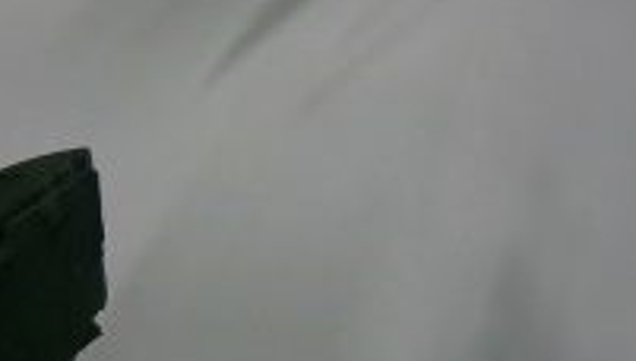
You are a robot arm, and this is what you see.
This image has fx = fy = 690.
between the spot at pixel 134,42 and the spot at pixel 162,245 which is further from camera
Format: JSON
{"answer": "spot at pixel 134,42"}
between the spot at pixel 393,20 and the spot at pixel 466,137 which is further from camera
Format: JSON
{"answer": "spot at pixel 393,20"}
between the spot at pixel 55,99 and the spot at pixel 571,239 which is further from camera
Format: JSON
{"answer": "spot at pixel 55,99"}
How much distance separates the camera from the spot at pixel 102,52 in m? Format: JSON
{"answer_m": 0.247}
